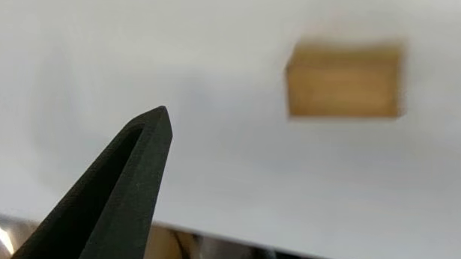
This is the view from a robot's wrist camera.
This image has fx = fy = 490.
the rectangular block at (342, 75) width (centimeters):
5.8
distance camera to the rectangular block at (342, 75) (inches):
9.9
